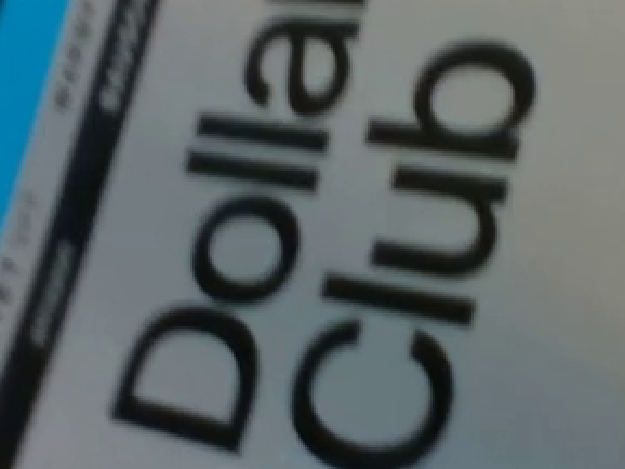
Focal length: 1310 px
Operator: Would you say the spot at pixel (130, 279) lies more than 10 cm from where the camera is?
Robot: Yes
Operator: Taking depth into account, what's the distance between the spot at pixel (130, 279) and the spot at pixel (182, 295) in cm? A rough figure will do.
Robot: Approx. 1 cm
Operator: What depth does the camera see the spot at pixel (122, 152) at in cm? A rough figure will do.
Robot: Approx. 20 cm
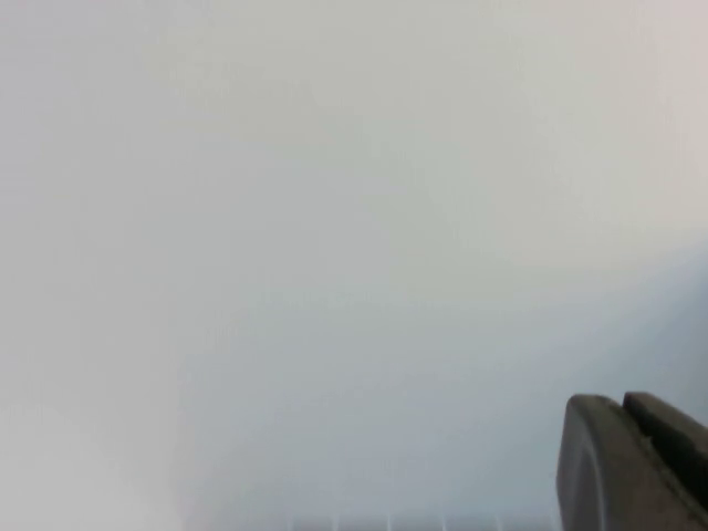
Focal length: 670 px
Operator: Would you say the spot at pixel (112, 451) lies more than 80 cm from where the camera is?
Robot: No
Operator: Taking depth into account, what's the distance between the spot at pixel (104, 133) and the spot at pixel (128, 83) in cm? A rough figure will do.
Robot: Approx. 5 cm
Operator: What depth does the camera see the spot at pixel (102, 166) at in cm? A rough figure will do.
Robot: Approx. 56 cm
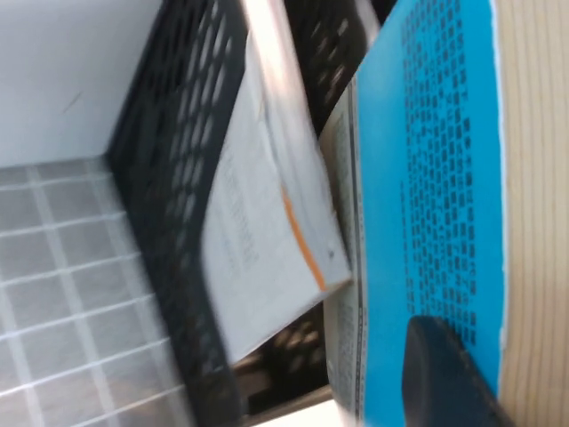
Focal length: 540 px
Operator: Would you say the spot at pixel (200, 268) lies more than 78 cm from where the camera is?
Robot: No
Operator: Taking depth into account, what's the distance between the spot at pixel (200, 268) and the spot at pixel (69, 272) in cm? A rough figure will do.
Robot: Approx. 15 cm
Operator: What depth does the camera see the spot at pixel (69, 272) at in cm? A rough figure will do.
Robot: Approx. 45 cm
